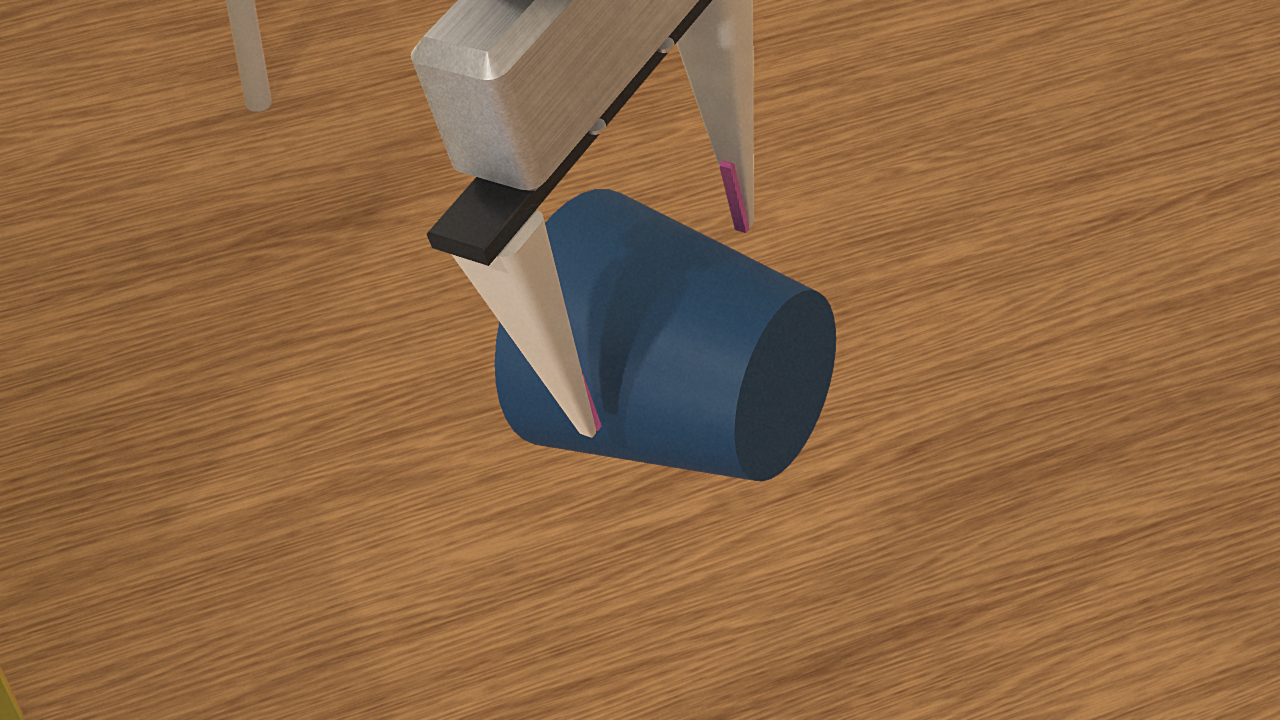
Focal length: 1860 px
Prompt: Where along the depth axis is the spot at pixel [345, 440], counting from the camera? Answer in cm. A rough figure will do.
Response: 170 centimeters

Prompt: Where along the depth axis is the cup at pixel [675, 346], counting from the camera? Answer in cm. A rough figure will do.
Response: 53 centimeters

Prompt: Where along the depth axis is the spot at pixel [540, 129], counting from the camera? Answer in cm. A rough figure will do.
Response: 45 centimeters

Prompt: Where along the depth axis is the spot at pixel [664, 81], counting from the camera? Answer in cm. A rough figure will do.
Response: 201 centimeters

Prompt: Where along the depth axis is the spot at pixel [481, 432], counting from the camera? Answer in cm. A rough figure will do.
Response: 171 centimeters

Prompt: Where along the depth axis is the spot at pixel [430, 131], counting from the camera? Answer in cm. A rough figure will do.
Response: 196 centimeters

